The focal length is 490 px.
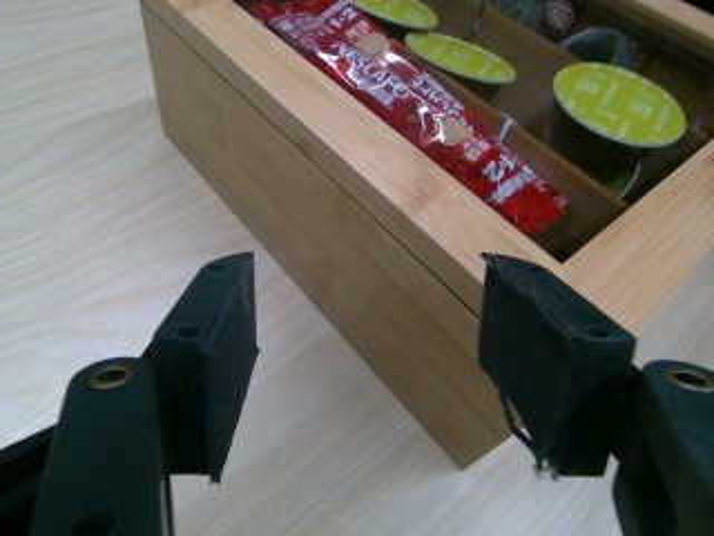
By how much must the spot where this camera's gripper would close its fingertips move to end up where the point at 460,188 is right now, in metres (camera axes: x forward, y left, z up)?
(0.034, -0.028, 0.031)

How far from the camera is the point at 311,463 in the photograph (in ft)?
0.584

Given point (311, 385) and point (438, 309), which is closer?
point (438, 309)

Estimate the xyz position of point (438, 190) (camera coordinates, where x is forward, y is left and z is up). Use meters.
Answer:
(0.146, -0.024, 0.023)

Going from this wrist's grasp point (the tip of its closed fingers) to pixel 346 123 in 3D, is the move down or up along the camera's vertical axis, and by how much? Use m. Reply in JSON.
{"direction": "up", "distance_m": 0.055}

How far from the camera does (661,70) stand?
0.266 metres

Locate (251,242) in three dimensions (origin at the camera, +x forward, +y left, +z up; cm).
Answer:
(23.3, 5.2, 1.2)

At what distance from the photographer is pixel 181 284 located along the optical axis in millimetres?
213

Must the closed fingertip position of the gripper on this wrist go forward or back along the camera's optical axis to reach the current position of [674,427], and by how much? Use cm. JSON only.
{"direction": "back", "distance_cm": 5.3}

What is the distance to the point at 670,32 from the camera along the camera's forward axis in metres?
0.254

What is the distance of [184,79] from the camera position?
21.2cm

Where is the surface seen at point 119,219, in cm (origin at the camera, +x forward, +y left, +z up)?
(22.8, 11.5, 2.3)

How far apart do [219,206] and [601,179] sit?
17.5 centimetres

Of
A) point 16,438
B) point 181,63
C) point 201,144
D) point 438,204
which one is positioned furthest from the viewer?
point 201,144

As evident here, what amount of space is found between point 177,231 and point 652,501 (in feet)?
0.695

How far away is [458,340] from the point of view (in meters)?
0.147

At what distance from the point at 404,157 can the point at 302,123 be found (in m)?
0.035

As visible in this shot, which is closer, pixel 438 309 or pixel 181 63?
pixel 438 309

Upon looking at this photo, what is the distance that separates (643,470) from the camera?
0.069 m

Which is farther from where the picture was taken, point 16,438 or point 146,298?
point 146,298

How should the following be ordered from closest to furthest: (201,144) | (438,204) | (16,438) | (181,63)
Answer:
(438,204) < (16,438) < (181,63) < (201,144)

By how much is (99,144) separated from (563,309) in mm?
258

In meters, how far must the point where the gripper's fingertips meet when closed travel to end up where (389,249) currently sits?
0.041

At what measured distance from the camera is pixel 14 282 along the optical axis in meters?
0.200

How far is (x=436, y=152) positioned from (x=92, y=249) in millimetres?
159

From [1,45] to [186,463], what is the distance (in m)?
0.343

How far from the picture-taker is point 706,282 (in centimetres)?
26.3
